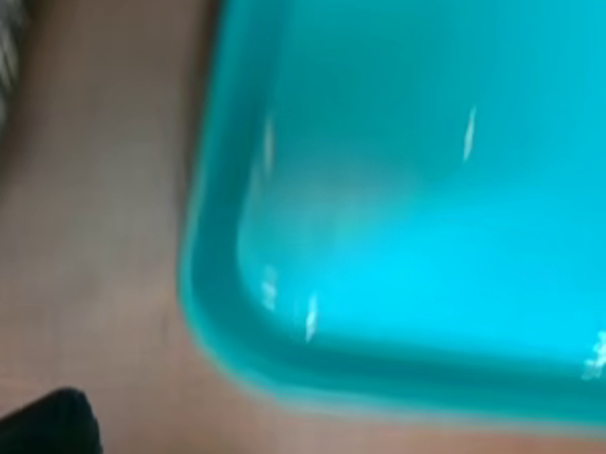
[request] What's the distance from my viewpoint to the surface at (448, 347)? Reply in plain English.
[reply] The depth is 21.9 cm.
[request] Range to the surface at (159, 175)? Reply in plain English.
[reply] Around 18.3 cm.
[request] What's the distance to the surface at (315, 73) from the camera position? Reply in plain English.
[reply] It's 16.6 cm away.
